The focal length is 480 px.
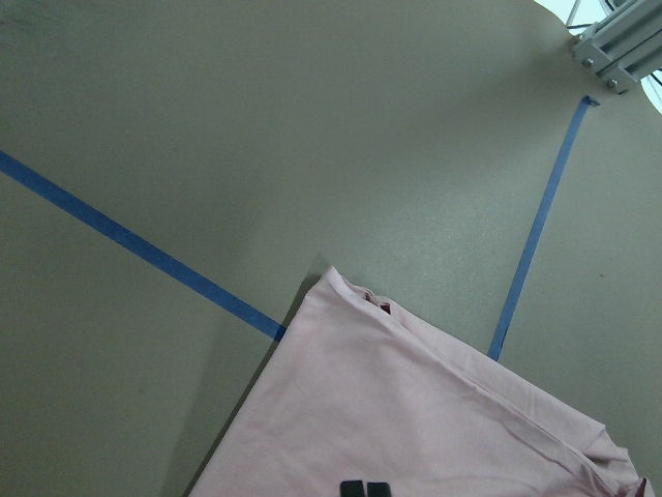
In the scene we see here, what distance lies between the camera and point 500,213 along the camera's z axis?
38.8cm

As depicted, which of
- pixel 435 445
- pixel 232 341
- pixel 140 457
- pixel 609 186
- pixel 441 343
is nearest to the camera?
pixel 140 457

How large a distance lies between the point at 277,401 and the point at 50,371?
12.6 centimetres

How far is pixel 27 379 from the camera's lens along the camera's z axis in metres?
0.25

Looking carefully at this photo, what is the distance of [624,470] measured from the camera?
1.202ft

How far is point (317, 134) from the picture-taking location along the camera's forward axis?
0.35 metres

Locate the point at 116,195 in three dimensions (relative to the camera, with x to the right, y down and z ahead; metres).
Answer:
(-0.129, -0.034, 0.289)

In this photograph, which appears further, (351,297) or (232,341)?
(351,297)

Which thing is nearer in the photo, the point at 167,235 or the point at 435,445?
the point at 167,235

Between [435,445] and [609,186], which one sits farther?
[609,186]

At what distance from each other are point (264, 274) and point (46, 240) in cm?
12.5

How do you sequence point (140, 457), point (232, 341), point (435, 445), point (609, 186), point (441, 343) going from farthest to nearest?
point (609, 186) → point (441, 343) → point (435, 445) → point (232, 341) → point (140, 457)

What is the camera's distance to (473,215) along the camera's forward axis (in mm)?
378

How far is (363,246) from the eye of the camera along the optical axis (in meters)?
0.34

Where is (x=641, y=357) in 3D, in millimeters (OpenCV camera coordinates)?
(260, 89, 402)

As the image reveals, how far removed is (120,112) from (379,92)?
189mm

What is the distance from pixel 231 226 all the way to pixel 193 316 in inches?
2.40

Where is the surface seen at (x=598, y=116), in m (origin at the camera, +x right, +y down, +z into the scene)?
(0.256, -0.129, 0.460)

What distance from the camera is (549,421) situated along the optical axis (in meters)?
0.35

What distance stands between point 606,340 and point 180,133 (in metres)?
0.37

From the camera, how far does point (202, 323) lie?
0.29 m

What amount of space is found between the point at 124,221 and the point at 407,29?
27.7cm

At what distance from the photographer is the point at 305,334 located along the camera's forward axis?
307 millimetres
